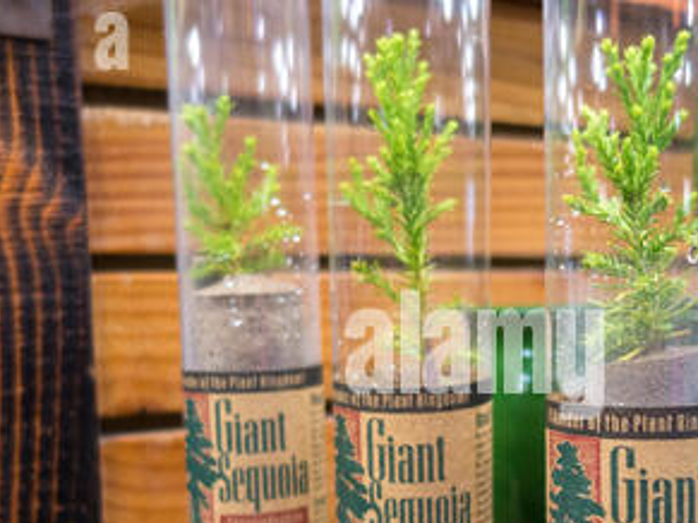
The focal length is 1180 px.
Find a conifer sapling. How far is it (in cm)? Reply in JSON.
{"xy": [639, 200], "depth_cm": 27.0}
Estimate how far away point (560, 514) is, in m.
0.273
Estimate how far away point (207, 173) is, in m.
0.354
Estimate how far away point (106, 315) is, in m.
0.395
